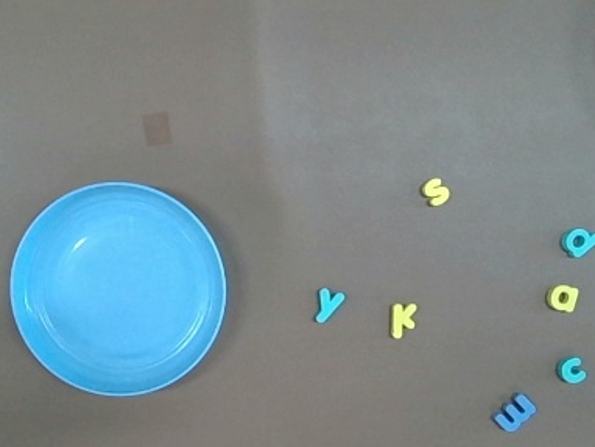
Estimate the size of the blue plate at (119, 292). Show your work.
Actual size ≈ 19.6 cm
Opposite edges: (11, 288), (225, 288)
Apparent size = 225 − 11 = 214 px
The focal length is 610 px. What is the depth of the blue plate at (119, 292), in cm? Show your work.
Depth = focal length × actual size / apparent size = 610 × 19.6 / 214 = 55.9 cm
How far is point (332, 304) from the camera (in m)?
0.57
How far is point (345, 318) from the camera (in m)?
0.58
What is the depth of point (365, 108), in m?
0.56
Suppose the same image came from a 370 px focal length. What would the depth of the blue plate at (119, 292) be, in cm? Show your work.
Depth = focal length × actual size / apparent size = 370 × 19.6 / 214 = 33.9 cm
